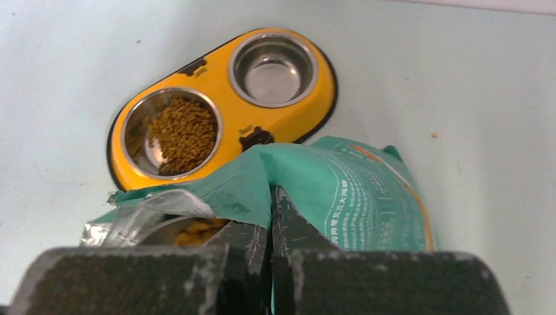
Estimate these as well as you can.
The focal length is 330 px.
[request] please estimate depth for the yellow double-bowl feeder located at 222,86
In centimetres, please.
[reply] Roughly 47.1 centimetres from the viewpoint.
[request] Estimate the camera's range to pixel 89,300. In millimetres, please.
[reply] Roughly 31 millimetres from the viewpoint.
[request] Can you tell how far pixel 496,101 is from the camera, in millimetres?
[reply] 529 millimetres or so.
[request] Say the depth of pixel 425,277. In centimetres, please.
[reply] 3.3 centimetres, roughly.
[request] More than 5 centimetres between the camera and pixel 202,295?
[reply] No.
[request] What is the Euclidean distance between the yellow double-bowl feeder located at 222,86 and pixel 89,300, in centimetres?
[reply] They're about 45.9 centimetres apart.
